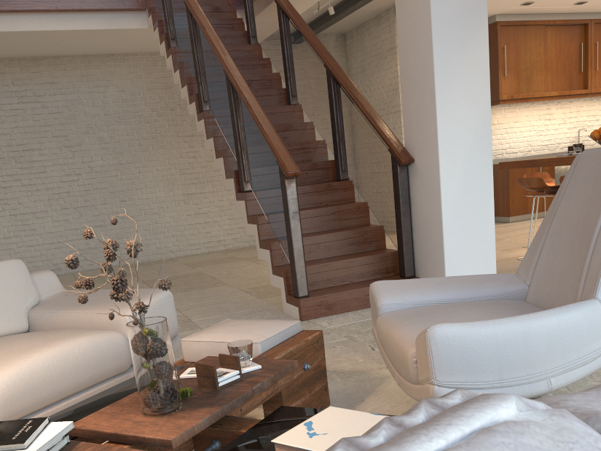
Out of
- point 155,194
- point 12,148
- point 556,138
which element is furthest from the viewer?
point 556,138

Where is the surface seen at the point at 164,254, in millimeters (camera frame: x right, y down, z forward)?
(-2034, 447, 9621)

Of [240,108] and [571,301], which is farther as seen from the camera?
[240,108]

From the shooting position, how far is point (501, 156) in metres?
9.89

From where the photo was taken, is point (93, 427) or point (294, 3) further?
point (294, 3)

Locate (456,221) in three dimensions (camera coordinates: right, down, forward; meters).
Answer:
(1.11, -0.02, 4.55)

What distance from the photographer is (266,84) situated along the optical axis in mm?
6995

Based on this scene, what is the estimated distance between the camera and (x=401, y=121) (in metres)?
9.25

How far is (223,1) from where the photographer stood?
27.2 feet

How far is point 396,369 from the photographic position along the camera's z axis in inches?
93.6

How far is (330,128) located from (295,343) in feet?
11.9

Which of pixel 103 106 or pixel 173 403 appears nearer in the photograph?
pixel 173 403

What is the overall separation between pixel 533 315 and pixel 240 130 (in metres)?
3.78

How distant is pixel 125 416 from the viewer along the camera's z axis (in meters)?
1.84

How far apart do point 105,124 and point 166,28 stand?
252 centimetres

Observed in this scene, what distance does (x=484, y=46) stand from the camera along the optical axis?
15.0 feet

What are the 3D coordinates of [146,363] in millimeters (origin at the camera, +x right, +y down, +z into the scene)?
(-440, 393, 1787)

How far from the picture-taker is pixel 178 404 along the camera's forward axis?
6.02 ft

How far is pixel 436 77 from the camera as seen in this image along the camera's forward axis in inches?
175

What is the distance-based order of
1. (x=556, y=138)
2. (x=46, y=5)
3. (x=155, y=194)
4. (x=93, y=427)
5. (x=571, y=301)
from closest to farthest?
1. (x=93, y=427)
2. (x=571, y=301)
3. (x=46, y=5)
4. (x=155, y=194)
5. (x=556, y=138)

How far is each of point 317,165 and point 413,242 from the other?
1378 millimetres

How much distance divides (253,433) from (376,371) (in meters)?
1.59

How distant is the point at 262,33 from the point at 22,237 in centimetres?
438
